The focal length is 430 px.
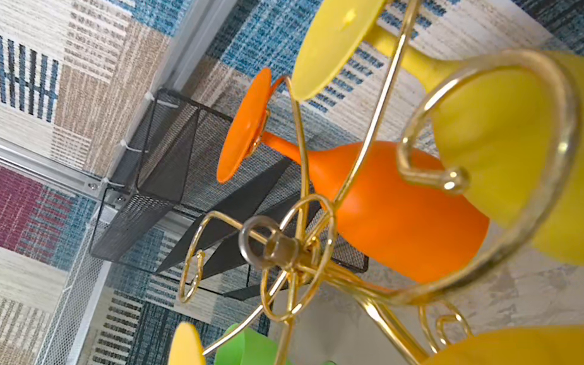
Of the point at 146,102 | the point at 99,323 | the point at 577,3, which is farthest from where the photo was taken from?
the point at 99,323

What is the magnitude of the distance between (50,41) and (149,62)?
0.123 meters

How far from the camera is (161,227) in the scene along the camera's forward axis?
0.834m

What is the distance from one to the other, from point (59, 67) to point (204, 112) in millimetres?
211

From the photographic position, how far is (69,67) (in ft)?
1.692

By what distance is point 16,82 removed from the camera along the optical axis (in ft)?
1.806

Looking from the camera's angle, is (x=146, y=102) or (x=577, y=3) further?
(x=146, y=102)

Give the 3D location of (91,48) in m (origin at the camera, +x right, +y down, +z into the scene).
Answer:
(-0.242, -0.150, 0.488)

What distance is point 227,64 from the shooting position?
501 mm

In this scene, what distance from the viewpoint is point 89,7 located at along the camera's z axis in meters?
0.437

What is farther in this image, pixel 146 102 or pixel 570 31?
pixel 146 102

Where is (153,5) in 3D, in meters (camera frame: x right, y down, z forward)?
(-0.145, -0.169, 0.433)

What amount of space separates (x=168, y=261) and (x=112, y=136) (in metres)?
0.214

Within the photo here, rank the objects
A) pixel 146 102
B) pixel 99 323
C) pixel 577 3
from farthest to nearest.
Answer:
pixel 99 323 > pixel 146 102 > pixel 577 3

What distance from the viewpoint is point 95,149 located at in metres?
0.677

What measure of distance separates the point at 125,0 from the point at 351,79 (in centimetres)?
25.3

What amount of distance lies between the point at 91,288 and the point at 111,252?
0.247ft

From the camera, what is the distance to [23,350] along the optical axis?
632 mm

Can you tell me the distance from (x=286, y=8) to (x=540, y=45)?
228mm

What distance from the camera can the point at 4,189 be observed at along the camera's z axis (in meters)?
0.696

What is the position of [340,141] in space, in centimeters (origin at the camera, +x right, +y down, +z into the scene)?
(5.6, -4.8, 59.0)

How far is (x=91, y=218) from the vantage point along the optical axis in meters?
0.745
